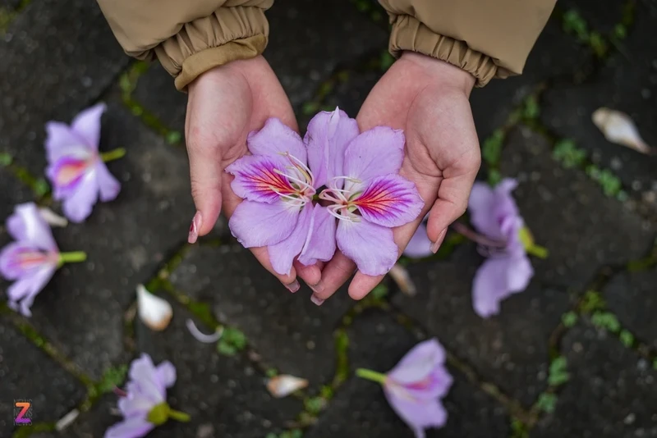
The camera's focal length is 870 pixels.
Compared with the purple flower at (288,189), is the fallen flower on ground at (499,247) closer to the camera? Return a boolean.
False

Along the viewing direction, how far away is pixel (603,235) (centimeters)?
About 72.1 cm.

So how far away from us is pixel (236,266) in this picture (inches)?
About 27.9 in.

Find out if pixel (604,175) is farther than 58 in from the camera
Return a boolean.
False

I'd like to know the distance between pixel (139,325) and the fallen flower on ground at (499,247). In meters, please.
About 0.296 m.

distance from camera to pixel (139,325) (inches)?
About 27.9 in.

